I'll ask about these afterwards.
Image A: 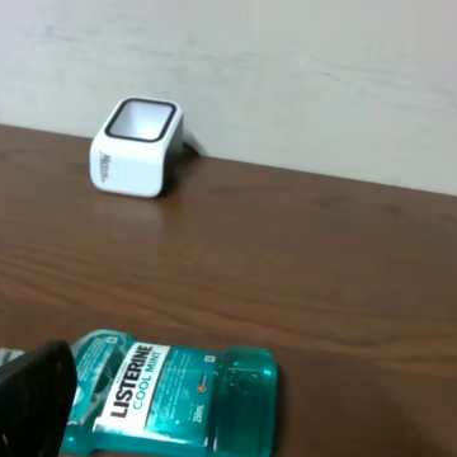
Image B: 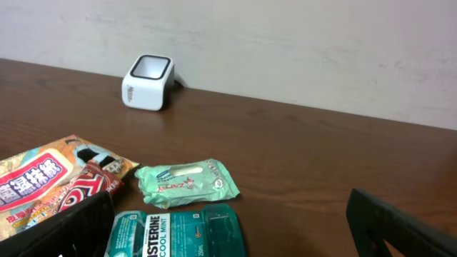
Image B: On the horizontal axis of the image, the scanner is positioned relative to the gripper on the left.
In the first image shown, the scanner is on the left.
